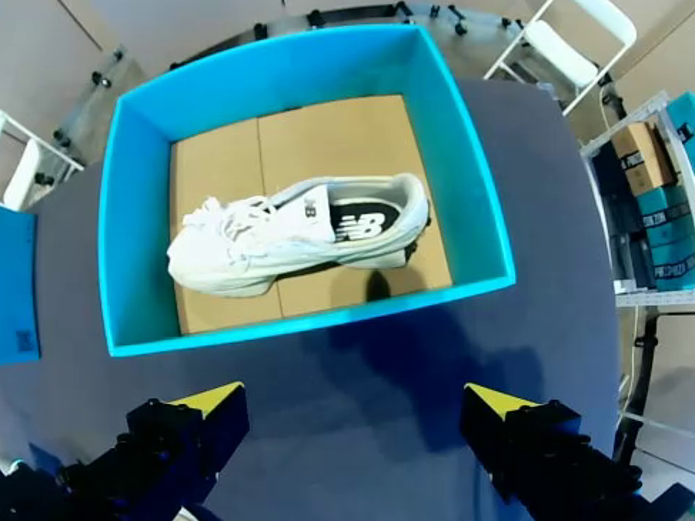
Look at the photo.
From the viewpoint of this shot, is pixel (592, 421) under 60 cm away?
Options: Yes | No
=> Yes
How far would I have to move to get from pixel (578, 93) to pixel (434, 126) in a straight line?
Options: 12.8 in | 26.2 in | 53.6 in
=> 53.6 in
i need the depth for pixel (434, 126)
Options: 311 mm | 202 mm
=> 311 mm
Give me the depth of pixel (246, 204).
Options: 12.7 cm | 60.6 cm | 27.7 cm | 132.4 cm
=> 27.7 cm
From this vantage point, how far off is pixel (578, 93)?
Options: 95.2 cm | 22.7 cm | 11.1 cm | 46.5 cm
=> 95.2 cm
